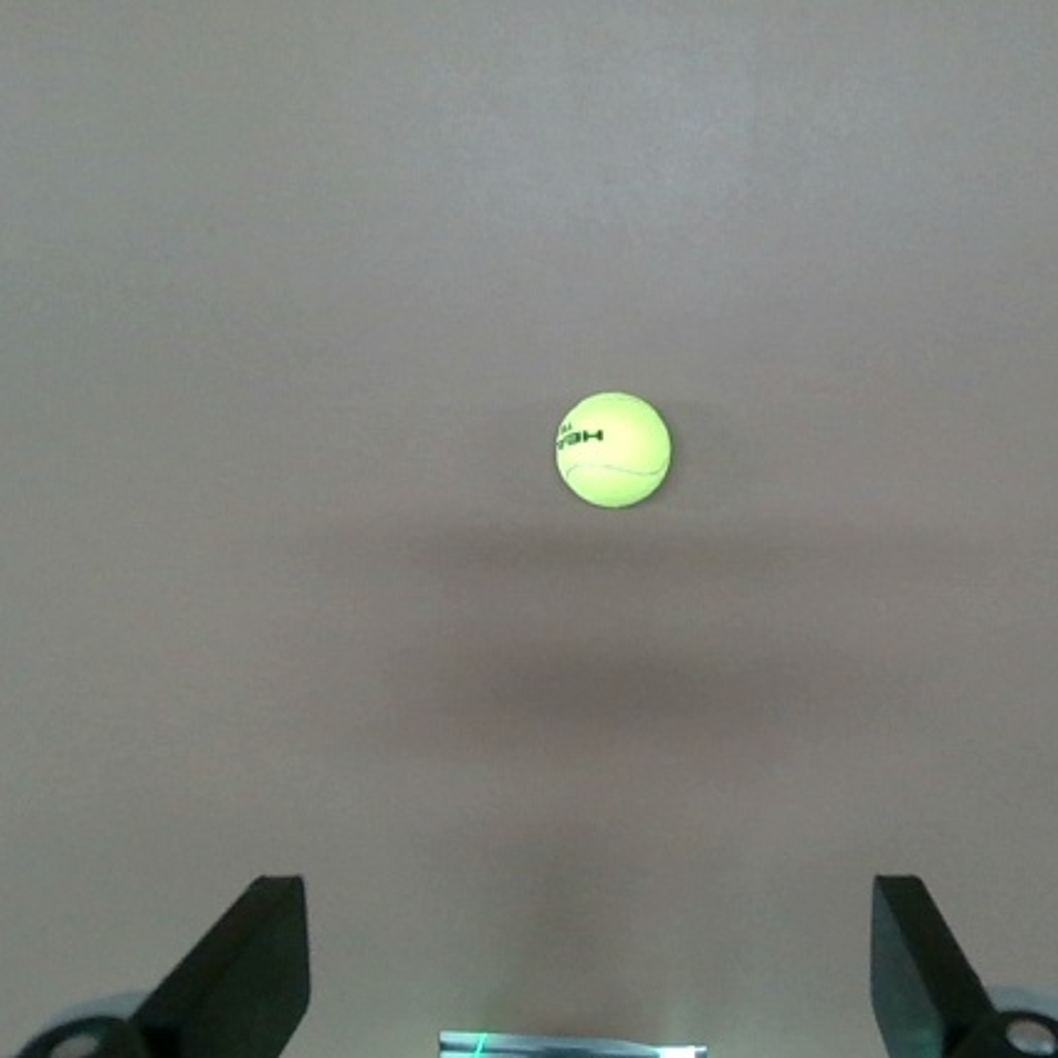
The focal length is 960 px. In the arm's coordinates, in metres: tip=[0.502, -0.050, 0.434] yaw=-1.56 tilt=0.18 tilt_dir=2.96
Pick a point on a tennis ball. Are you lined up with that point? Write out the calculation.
Tennis ball: at (614, 446)
Spot straight below the gripper: (657, 459)
Error right in the picture ≈ -0.023 m
Error up in the picture ≈ 0.009 m
Picture right, in the arm's axes = (cos(yaw), sin(yaw)) = (cos(-1.56), sin(-1.56)) = (0.011, -1.000)
Picture up, in the arm's axes = (-sin(yaw), cos(yaw)) = (1.000, 0.011)
Move = error right × picture right + error up × picture up = -0.023 × (0.011, -1.000) + 0.009 × (1.000, 0.011) = (0.009, 0.023) m
New position = tip + move = (0.502, -0.050) + (0.009, 0.023) = (0.511, -0.027) m
Length of the move = √(0.009² + 0.023²) = 0.025 m
Lined up (within 0.02 m)? 0.025 ≥ 0.02, so no
